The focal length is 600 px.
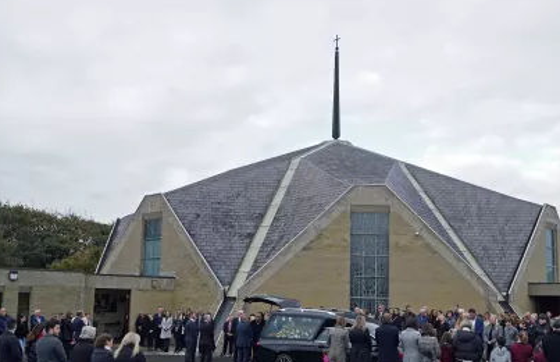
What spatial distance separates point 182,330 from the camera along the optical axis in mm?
23723

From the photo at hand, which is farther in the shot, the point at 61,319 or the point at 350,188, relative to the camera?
the point at 350,188

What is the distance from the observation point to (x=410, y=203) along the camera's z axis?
32.5 meters

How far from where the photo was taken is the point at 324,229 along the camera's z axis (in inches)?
1097

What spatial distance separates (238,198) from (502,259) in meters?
14.7

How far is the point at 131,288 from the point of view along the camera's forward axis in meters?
28.5

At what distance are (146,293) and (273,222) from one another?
295 inches

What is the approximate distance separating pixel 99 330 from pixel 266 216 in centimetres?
1023

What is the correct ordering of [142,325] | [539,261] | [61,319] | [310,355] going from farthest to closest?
[539,261] > [142,325] > [61,319] > [310,355]

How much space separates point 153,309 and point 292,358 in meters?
14.3

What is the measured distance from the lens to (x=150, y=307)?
28780mm

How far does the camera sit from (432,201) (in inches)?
1370

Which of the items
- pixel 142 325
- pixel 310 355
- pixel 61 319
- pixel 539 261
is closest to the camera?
pixel 310 355

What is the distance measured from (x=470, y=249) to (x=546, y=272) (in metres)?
5.48

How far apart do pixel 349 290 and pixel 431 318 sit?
9075 millimetres

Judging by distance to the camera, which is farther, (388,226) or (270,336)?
(388,226)

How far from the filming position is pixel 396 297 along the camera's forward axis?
88.6ft

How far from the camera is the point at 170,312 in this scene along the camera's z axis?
1143 inches

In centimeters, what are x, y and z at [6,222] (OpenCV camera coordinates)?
(-2421, 373, 5449)

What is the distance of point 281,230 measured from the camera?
30.4 meters

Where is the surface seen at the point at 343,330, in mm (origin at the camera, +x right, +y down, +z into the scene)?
(1400, 3273, 12803)

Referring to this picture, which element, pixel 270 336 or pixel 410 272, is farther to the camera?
pixel 410 272

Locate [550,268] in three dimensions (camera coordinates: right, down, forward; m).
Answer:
(15.77, 5.05, 33.53)
